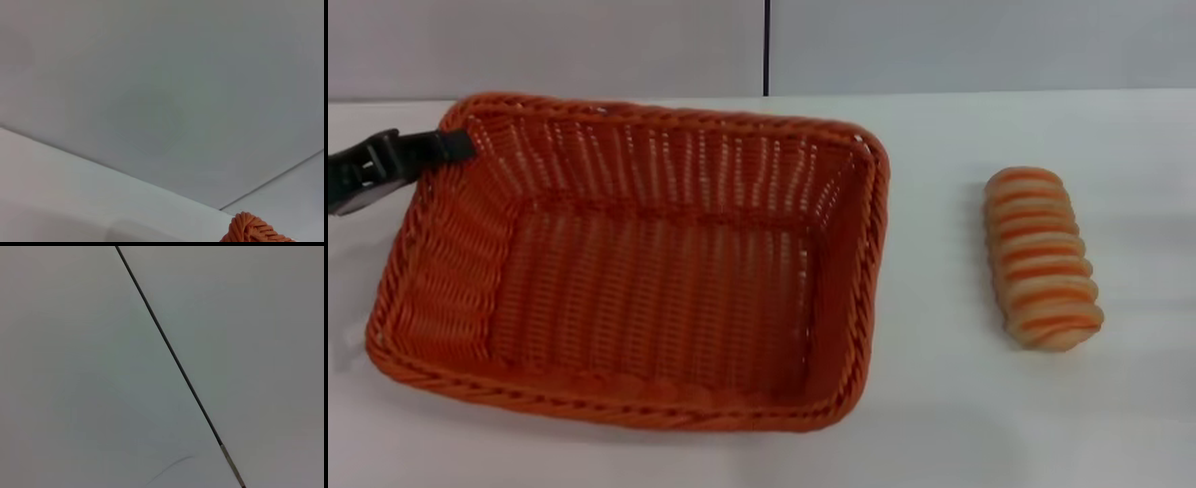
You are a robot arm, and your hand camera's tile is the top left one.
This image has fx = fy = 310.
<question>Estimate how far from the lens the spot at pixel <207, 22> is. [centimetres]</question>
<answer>The spot at pixel <207, 22> sits about 22.0 centimetres away.</answer>
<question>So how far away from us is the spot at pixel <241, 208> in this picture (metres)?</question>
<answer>The spot at pixel <241, 208> sits about 0.447 metres away.</answer>
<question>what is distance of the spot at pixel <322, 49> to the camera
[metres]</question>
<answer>0.260 metres, roughly.</answer>
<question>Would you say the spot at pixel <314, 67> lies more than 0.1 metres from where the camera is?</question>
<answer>Yes.</answer>
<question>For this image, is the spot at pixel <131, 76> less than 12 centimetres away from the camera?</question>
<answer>No.</answer>
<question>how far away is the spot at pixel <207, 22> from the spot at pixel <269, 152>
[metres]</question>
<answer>Somewhere around 0.197 metres.</answer>
